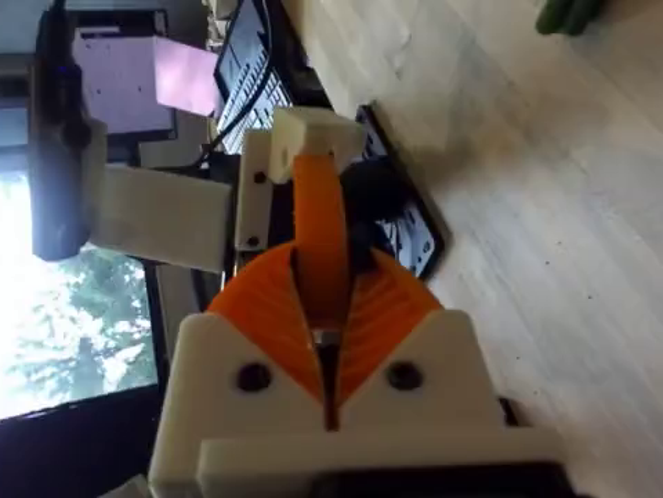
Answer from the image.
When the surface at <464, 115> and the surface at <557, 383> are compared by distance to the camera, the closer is the surface at <557, 383>.
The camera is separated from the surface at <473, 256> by 42.4 cm.
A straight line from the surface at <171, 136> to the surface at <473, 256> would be 216.3 cm long.
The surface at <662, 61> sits 26.5 cm from the camera.
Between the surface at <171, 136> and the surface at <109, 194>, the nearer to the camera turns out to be the surface at <109, 194>.
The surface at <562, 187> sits 33.2 cm from the camera.
